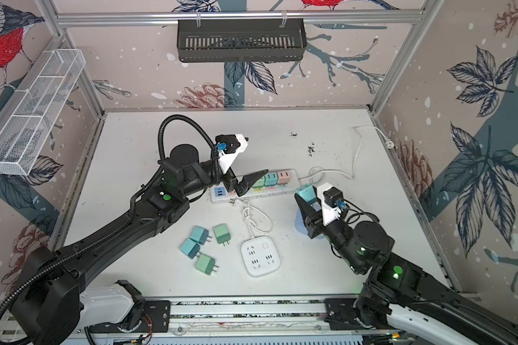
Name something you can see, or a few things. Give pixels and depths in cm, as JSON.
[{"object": "white square socket cube", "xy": [260, 255], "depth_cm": 82.4}, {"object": "teal charger plug", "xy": [191, 248], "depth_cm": 83.8}, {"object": "white power strip cable", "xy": [390, 145], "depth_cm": 114.4}, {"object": "white cube socket cable", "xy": [256, 218], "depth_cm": 92.3}, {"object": "teal charger plug", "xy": [200, 234], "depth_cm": 86.5}]
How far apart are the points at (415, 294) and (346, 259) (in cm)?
12.4
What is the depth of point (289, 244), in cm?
87.2
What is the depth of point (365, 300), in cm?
66.2
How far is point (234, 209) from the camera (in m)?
0.94
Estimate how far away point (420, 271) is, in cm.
55.7
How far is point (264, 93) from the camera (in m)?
1.23
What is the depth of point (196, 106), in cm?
127.1
